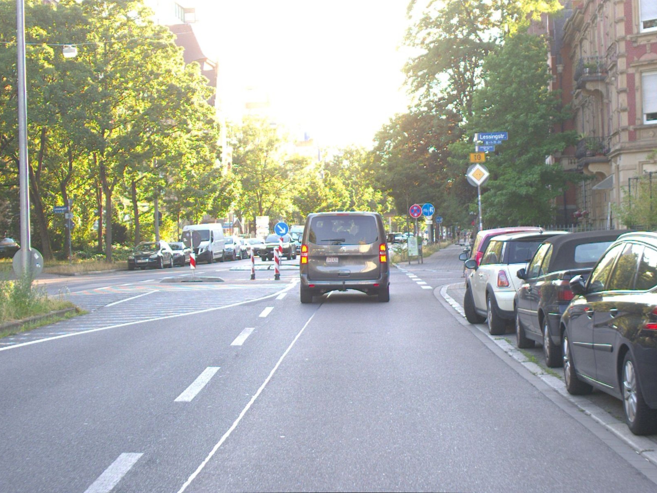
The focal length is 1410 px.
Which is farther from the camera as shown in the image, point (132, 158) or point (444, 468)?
point (132, 158)

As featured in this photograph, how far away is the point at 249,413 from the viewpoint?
12.1 meters

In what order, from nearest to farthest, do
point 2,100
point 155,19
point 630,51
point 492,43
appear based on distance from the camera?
point 630,51 → point 2,100 → point 155,19 → point 492,43

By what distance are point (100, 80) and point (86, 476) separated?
57.0 m

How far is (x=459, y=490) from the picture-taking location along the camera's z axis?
8.45m

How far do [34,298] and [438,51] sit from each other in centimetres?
5350

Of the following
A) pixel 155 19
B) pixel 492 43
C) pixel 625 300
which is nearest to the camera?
pixel 625 300

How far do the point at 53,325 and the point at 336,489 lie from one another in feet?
49.0

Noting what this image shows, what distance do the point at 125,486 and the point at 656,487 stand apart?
128 inches

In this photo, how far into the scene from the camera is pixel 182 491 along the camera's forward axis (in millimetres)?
8507

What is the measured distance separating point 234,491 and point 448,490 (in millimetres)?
1275

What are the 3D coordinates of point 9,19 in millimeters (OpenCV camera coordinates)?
(-14614, -10305, 64519)

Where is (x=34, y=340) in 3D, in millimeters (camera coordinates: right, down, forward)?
(-4214, 1340, 20213)

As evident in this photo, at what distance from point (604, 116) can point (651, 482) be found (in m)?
62.6

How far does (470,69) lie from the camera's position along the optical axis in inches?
2910

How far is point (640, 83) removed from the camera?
2191 inches

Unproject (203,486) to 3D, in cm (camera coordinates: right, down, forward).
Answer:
(-76, 145, 854)

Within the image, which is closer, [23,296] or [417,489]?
[417,489]

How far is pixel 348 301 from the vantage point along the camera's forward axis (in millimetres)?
30368

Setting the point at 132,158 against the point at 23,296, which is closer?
the point at 23,296

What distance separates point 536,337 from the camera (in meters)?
17.5

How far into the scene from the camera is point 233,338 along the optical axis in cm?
2049

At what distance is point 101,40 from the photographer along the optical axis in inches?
2631
